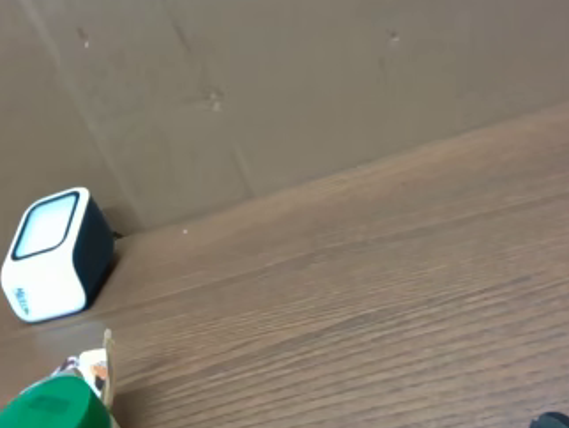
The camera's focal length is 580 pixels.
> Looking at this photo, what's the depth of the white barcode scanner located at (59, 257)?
about 0.560 m
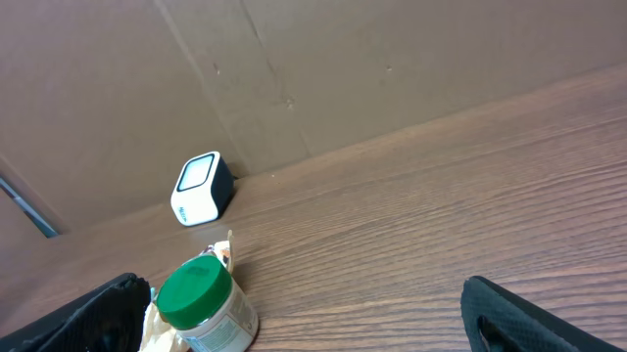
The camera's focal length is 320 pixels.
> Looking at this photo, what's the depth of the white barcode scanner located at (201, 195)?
about 0.557 m
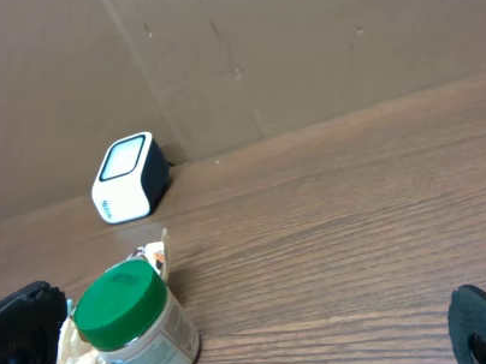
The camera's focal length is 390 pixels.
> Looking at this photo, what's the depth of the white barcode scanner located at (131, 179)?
about 0.560 m
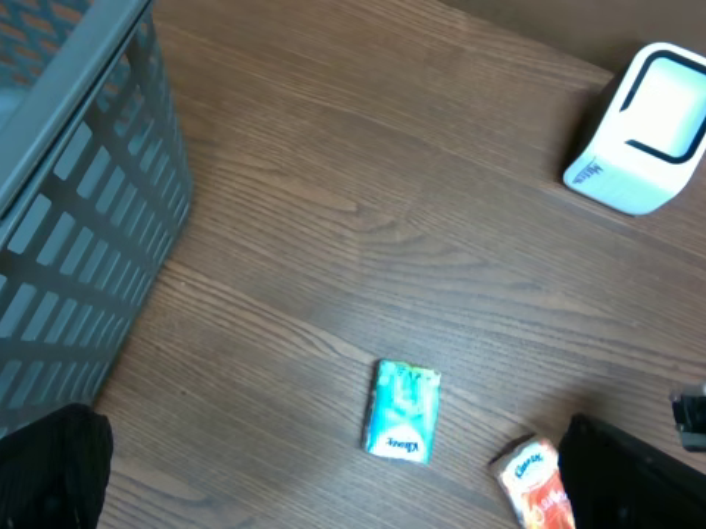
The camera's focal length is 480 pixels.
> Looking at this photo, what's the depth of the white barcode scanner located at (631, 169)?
about 0.411 m
